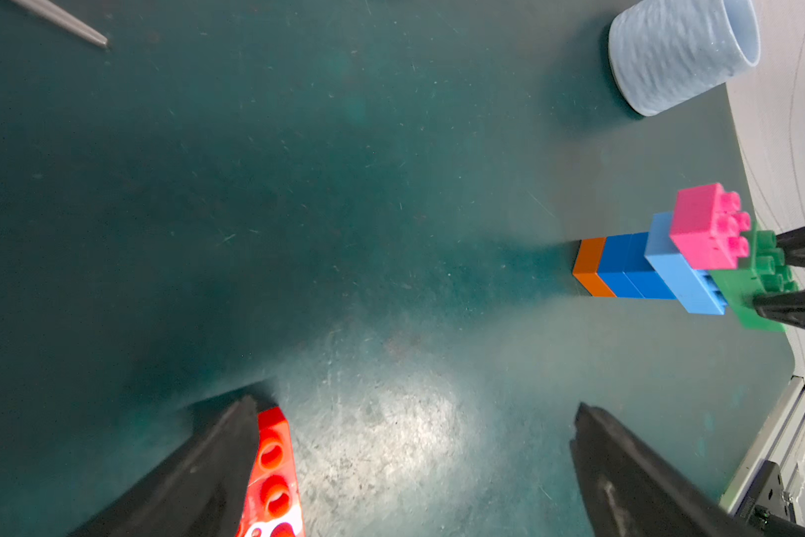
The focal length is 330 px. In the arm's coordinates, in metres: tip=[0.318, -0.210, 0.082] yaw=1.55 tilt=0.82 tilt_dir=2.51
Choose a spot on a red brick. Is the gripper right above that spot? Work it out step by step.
Red brick: pixel (272, 470)
Where the gripper would land: (336, 379)
Error right in the image ≈ -0.030 m
Error up in the image ≈ -0.023 m
Image right, in the arm's axes = (cos(yaw), sin(yaw)) = (cos(1.55), sin(1.55)) = (0.021, 1.000)
Image up, in the arm's axes = (-sin(yaw), cos(yaw)) = (-1.000, 0.021)
Move = error right * image right + error up * image up = -0.030 * (0.021, 1.000) + (-0.023) * (-1.000, 0.021) = (0.022, -0.030) m
Target = tip + move = (0.318, -0.210) + (0.022, -0.030) = (0.340, -0.240) m
Length of the move = sqrt(0.022^2 + (-0.030)^2) = 0.037 m
Lined up (within 0.02 m)? 0.037 >= 0.02, so no
